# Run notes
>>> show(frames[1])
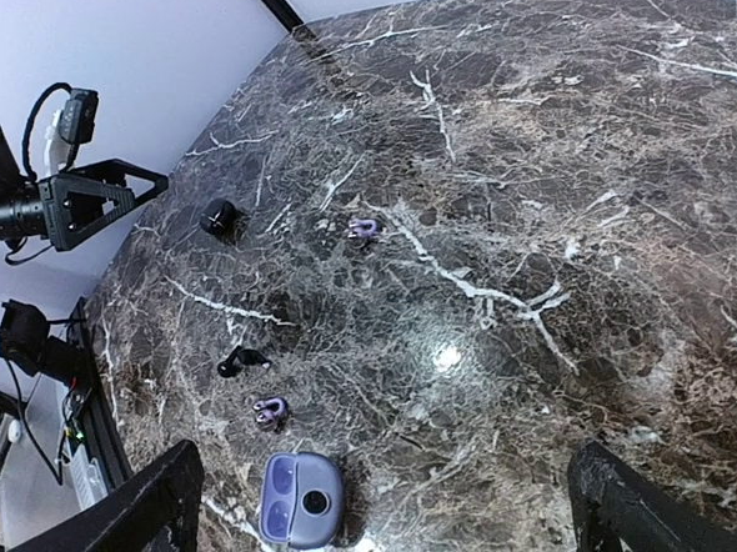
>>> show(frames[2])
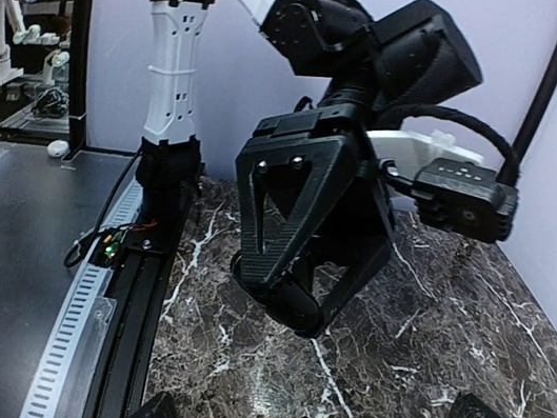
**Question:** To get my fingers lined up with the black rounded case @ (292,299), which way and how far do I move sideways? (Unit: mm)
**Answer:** Roughly 10 millimetres left.

